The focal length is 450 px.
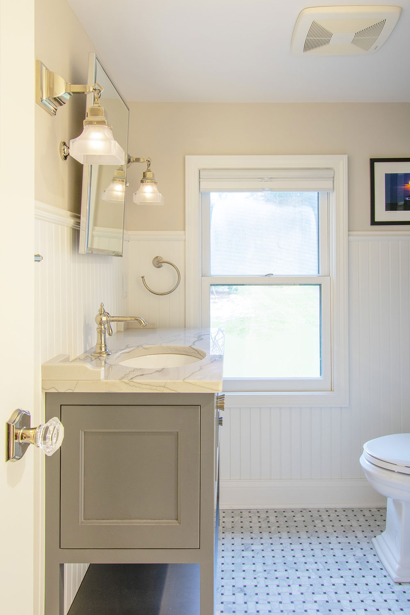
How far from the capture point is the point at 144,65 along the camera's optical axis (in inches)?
84.5

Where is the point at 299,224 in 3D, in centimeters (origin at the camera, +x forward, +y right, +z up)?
(265, 55, 49)

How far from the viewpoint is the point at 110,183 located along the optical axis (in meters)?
1.83

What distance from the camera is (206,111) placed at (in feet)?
8.38

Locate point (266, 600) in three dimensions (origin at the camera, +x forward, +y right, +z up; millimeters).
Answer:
(1773, 241, -1151)

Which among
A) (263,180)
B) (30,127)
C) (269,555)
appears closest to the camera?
(30,127)

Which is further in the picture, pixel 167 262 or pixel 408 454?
pixel 167 262

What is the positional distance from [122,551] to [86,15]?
6.23 feet

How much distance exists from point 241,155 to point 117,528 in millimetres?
1988

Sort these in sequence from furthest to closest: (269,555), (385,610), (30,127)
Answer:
1. (269,555)
2. (385,610)
3. (30,127)

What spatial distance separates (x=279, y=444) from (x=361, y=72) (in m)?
2.00

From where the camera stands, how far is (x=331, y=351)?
8.57 feet

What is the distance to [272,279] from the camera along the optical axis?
2635 mm

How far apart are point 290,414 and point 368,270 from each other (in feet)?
3.08

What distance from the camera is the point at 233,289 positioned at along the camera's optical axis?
2.67m

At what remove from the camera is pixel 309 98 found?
8.20ft

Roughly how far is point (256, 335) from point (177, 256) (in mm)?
654

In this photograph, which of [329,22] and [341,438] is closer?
[329,22]

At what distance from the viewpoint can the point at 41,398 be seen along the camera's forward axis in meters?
1.35

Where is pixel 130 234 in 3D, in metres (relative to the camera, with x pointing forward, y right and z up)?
(2.58, -0.42, 0.42)

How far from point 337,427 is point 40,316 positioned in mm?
1879

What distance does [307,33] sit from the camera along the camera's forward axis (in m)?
1.81

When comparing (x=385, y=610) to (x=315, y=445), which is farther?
(x=315, y=445)
